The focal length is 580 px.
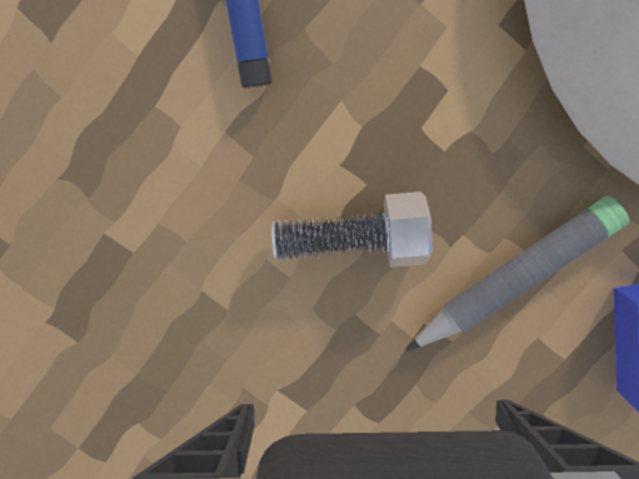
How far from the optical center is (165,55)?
0.898 ft

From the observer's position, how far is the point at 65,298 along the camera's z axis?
0.995 feet

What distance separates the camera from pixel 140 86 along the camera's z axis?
277mm

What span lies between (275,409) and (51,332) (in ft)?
0.41

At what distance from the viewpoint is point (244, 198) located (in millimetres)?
289

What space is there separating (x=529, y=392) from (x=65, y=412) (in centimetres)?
25.5

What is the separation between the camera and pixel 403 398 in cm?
31.4

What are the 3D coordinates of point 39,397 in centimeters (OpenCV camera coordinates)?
(-15.2, 8.6, 31.7)

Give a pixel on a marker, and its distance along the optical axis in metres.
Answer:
(525, 270), 0.279 metres

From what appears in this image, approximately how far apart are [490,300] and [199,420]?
0.17 meters

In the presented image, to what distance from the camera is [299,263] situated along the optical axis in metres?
0.30

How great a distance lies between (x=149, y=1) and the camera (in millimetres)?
268

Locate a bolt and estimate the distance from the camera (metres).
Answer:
(385,231), 0.269 metres

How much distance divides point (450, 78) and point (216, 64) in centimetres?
11.1

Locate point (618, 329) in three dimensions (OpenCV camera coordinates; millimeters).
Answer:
(157, 47, 298)

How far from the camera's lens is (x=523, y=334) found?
30.5 cm
